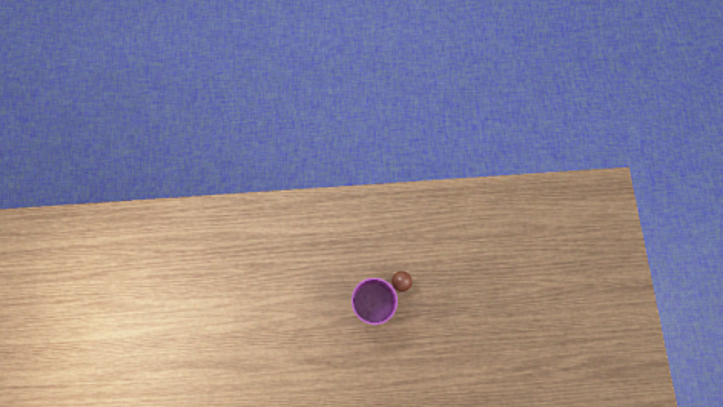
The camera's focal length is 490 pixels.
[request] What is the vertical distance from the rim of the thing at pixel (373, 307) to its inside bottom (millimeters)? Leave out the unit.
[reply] 76
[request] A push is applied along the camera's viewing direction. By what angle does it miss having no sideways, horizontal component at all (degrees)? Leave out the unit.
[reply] 14
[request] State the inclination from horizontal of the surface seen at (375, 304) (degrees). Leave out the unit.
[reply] 0
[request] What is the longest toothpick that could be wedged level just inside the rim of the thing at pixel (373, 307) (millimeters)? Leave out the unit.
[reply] 81
